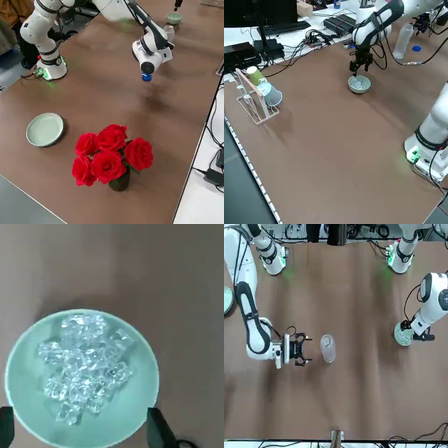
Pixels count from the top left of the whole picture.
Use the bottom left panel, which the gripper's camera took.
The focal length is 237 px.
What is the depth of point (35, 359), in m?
0.234
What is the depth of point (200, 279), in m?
0.235
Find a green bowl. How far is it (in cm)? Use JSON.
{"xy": [50, 426], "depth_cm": 23.5}
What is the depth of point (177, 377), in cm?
25.9
